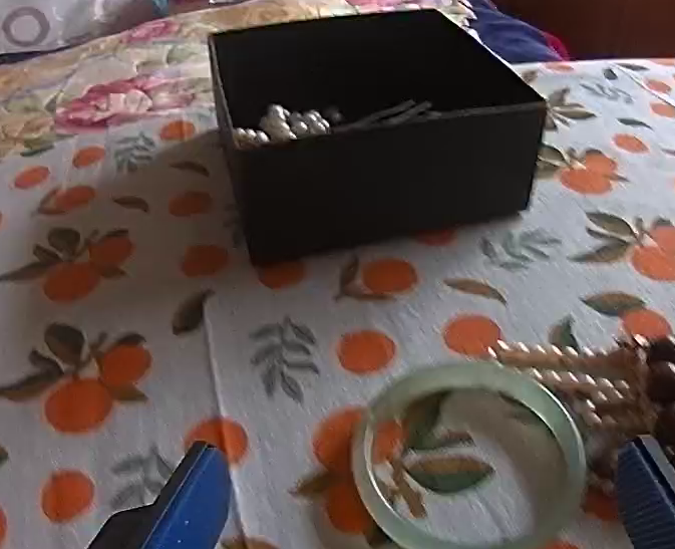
Quick one: point (643, 415) nearer the lens than point (160, 84)?
1. No
2. Yes
2
For this image, determine the depth of point (38, 547).
1. 10 centimeters
2. 16 centimeters
2
What's the spatial distance between point (160, 84) and point (654, 50)?
1. 29 centimeters
2. 14 centimeters
3. 60 centimeters
4. 123 centimeters
4
What depth does the camera see point (390, 234) at?
1. 13 centimeters
2. 26 centimeters
2
How far is point (634, 288) from me, looking through this camera?
1. 23 centimeters
2. 39 centimeters
1
Point (654, 50) — depth?
1. 306 centimeters
2. 141 centimeters
3. 65 centimeters
4. 666 centimeters
2
How far away does point (606, 316) sit from the point where this was shot?
1. 72 centimeters
2. 12 centimeters
3. 40 centimeters
4. 22 centimeters
4
Quick check: how far is point (643, 415) from point (38, 547)?
1. 20 centimeters
2. 6 centimeters
3. 11 centimeters
1
